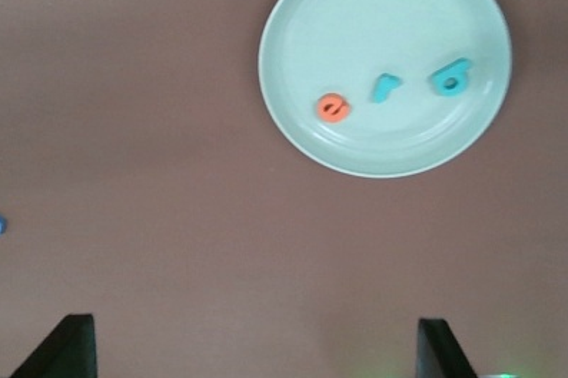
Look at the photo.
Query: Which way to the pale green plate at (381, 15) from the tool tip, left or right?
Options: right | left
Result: right
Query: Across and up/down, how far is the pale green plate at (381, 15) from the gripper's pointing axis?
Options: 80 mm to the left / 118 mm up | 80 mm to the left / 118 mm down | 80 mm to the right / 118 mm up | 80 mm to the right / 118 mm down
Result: 80 mm to the right / 118 mm up
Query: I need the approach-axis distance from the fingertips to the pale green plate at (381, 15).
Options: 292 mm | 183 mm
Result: 292 mm
